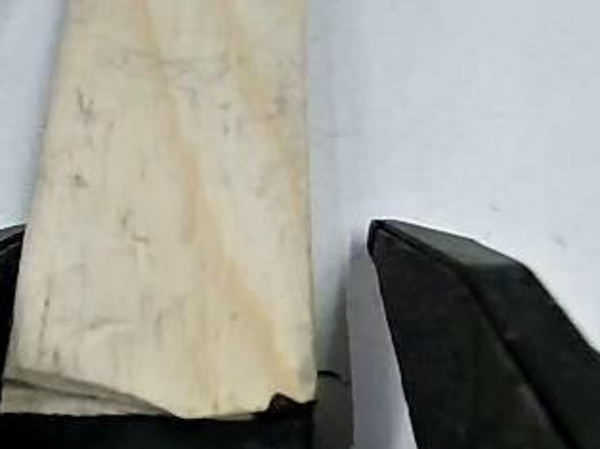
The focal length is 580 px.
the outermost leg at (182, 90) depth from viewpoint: 3.6 inches
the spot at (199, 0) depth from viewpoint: 3.9 inches
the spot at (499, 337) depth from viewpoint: 2.6 inches
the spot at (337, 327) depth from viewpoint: 3.9 inches
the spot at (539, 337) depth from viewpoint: 2.6 inches
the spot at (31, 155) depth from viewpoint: 3.9 inches
